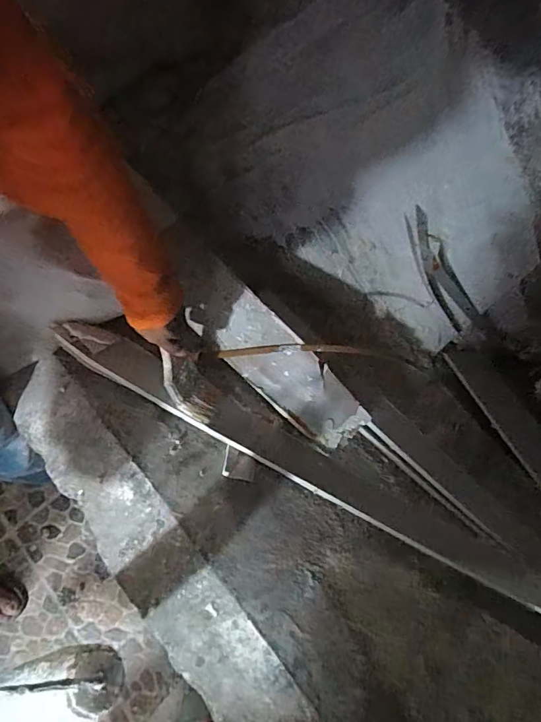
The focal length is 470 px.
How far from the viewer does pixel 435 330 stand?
1.115 m

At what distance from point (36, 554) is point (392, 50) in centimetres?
119.5

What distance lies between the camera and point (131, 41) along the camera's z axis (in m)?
0.688

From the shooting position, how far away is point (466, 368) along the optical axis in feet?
4.333

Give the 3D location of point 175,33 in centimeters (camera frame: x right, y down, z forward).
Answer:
(-13.8, -47.7, 68.9)

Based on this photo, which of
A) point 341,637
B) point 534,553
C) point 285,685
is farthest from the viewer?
point 534,553

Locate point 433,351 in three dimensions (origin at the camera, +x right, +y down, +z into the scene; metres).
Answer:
(0.394, -0.023, 1.145)

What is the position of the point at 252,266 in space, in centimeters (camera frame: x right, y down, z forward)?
(-3.3, -17.3, 86.4)

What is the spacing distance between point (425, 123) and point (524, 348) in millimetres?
570

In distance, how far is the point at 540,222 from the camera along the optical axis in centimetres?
116.3

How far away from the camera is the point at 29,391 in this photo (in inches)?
24.28

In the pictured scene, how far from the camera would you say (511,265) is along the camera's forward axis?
1.164 m

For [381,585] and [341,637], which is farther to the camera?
[381,585]

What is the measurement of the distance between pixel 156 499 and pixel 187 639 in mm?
161

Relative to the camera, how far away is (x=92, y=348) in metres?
0.610

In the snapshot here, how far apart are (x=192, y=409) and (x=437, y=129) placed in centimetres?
73.6

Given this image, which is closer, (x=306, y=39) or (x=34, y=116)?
(x=34, y=116)

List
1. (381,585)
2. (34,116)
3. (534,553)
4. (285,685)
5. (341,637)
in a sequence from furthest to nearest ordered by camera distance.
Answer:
(534,553)
(381,585)
(341,637)
(285,685)
(34,116)

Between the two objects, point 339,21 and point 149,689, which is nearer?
point 339,21

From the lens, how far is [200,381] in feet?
2.202

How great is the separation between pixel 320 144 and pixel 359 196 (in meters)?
0.131

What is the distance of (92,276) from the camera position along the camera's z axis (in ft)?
1.816

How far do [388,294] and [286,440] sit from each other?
463mm
